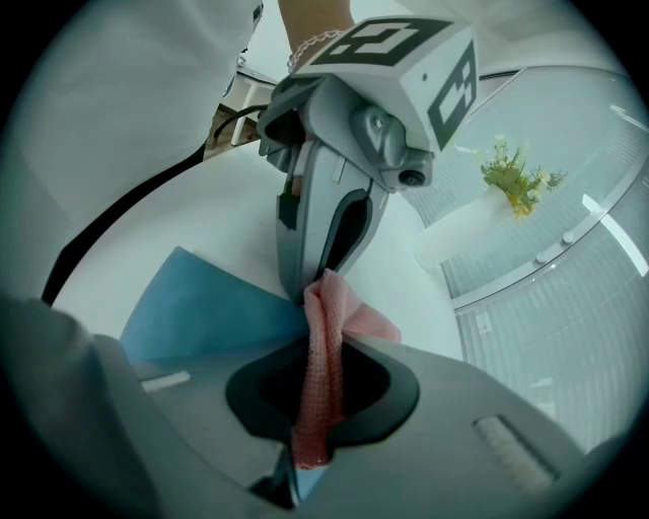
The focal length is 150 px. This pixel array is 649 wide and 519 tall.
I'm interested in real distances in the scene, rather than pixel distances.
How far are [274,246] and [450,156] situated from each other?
118.9cm

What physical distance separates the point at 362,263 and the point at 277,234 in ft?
0.421

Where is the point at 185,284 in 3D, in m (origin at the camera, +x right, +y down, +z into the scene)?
(-0.088, 0.018, 0.075)

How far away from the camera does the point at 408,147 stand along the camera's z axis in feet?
0.306

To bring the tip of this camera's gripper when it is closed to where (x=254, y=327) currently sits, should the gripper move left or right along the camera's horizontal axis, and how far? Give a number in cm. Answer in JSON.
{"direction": "left", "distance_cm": 4.0}

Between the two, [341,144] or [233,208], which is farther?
[233,208]

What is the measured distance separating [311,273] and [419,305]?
0.751 feet

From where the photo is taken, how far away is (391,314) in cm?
18.4

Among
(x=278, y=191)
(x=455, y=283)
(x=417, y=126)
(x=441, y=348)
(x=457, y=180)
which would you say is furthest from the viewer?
(x=457, y=180)

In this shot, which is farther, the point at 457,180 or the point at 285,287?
the point at 457,180

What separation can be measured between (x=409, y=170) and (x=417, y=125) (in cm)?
3.8

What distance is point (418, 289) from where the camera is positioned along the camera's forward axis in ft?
0.870

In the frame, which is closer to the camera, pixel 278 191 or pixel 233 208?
pixel 233 208

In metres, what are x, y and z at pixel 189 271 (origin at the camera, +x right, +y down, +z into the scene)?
(-0.089, 0.010, 0.080)

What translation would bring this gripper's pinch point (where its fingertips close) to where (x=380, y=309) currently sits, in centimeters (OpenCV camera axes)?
(7.5, 1.4, 7.0)

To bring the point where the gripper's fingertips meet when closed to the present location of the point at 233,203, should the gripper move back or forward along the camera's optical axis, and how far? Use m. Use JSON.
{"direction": "forward", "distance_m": 0.028}

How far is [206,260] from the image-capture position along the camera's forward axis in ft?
0.320

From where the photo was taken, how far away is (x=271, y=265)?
0.128m

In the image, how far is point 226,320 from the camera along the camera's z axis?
0.081 meters

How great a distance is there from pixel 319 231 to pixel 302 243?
14 mm

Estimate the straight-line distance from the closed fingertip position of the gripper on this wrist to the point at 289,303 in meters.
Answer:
0.027

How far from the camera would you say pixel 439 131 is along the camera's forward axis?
7.2 cm

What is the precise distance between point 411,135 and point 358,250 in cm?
10.1

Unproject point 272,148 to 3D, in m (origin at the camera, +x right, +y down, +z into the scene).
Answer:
(-0.049, -0.097, 0.118)

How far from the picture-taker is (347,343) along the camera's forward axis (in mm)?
72

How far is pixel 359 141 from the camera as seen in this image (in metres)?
0.081

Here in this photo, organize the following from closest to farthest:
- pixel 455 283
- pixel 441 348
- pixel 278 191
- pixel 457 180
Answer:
pixel 278 191, pixel 441 348, pixel 455 283, pixel 457 180
